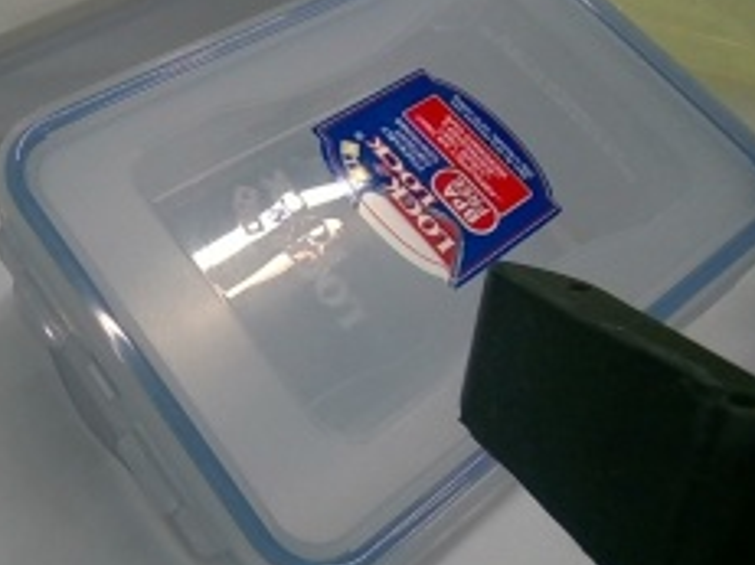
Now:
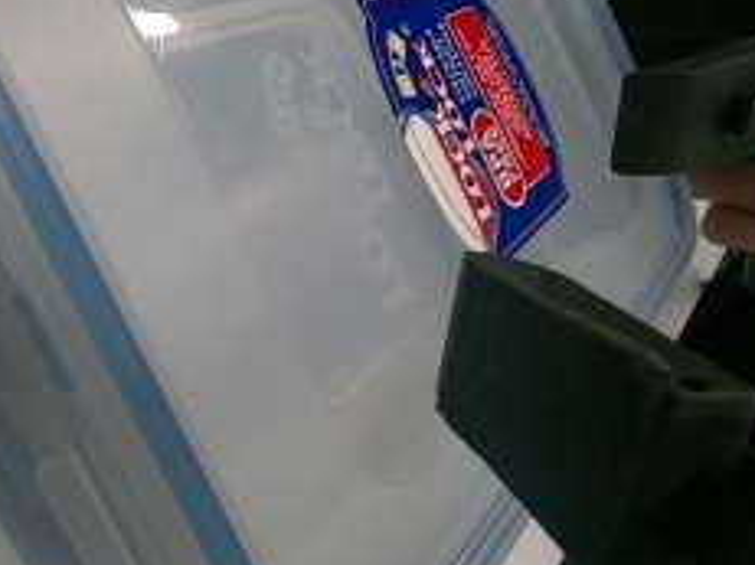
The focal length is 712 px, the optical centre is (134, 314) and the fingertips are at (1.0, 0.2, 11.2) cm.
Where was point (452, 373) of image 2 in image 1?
[478, 387]
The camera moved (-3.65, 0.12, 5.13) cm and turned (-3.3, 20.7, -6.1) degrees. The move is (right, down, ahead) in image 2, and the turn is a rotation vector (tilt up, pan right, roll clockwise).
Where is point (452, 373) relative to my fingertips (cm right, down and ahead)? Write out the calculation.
In image 1: (478, 387)
Lens distortion: small
With the camera's turn undone = (478, 387) rotated by (3.3, -20.7, 6.1) degrees = (190, 360)
Shift in x = 190 - 452 = -262 px
Pixels from centre = 190 - 134 = 56 px
Depth = (focal length * move right - pixels from centre * move ahead) / shift = (712 * (-3.65) - 56 * 5.13) / (-262) = (-2598.8 - 287.28) / (-262) = -2886.08 / (-262) = 11.0 cm
Right of the camera = (x - centre x) * depth / focal length = (452 - 134) * 11.0 / 712 = 4.9 cm
Down from the camera = (y - centre y) * depth / focal length = (373 - 314) * 11.0 / 712 = 0.9 cm
From the fingertips = (right, down, depth) - fingertips = (4.9, 0.9, 11.0) - (1.0, 0.2, 11.2) = (3.9, 0.7, -0.2) cm
If I closed now, would that point be between the fingertips? maybe
